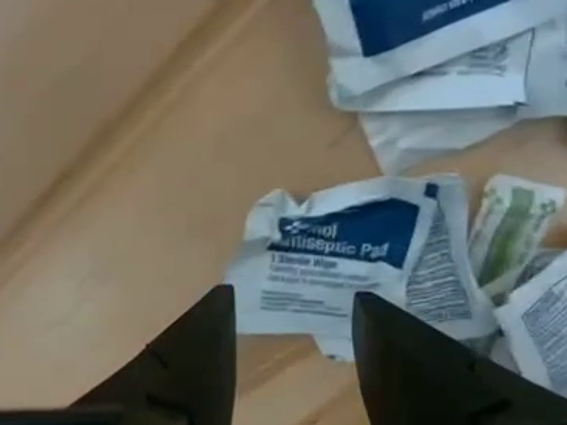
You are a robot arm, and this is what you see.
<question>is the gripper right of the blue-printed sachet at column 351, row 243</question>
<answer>no</answer>
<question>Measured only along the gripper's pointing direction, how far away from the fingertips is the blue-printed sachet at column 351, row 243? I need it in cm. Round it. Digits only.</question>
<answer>2</answer>
